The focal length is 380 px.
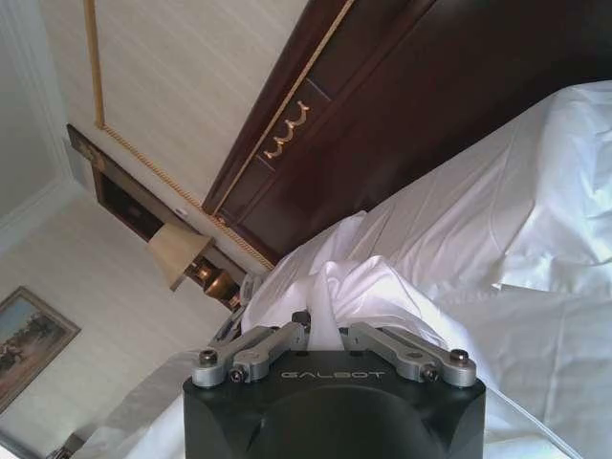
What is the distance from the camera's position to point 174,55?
141.0cm

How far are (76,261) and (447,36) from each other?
351.7 centimetres

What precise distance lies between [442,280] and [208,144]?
1.350m

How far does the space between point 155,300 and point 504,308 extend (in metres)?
3.448

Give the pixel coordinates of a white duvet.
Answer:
(374, 286)

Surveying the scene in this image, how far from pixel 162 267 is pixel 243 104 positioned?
55.37 inches

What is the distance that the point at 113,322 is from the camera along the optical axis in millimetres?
3322

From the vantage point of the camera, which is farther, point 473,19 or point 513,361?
point 473,19

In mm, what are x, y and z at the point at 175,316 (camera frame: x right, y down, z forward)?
(-1202, 803, 3550)

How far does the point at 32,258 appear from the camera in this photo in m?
3.205

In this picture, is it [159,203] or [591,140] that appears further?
[159,203]

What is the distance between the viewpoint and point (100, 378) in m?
3.158

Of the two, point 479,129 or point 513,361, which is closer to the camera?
point 513,361

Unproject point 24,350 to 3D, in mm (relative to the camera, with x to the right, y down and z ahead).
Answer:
(-2241, 961, 2992)

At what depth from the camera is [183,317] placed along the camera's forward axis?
357.3cm

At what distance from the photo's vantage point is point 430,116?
0.973m

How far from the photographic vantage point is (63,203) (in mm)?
3431

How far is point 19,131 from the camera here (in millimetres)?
2558
